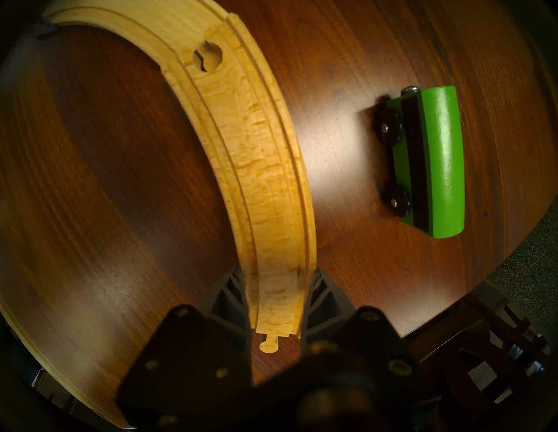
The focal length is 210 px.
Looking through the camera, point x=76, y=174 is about 4.3 in away.
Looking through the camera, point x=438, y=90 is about 3.0 in away.
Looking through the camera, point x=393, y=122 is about 3.9 in away.
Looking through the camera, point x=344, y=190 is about 4.9 in away.
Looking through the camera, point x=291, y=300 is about 4.7 in away.
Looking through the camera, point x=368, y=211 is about 5.1 in away.
